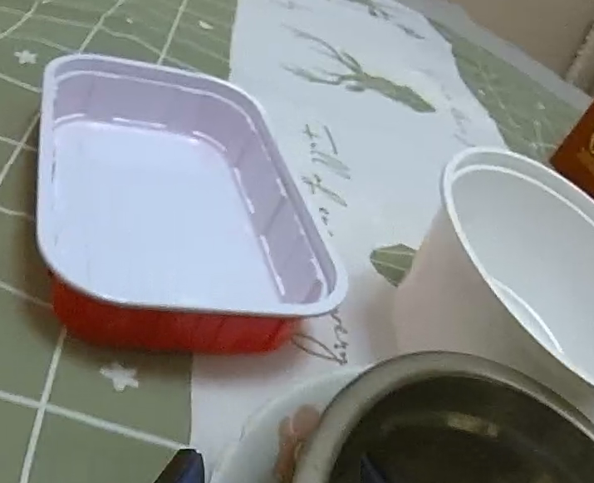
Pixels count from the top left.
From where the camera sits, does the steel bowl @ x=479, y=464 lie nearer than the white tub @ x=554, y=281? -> Yes.
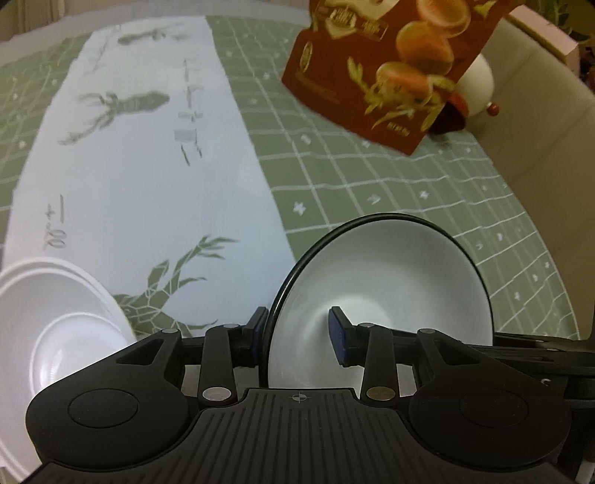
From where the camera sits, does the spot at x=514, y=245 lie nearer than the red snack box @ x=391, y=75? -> No.
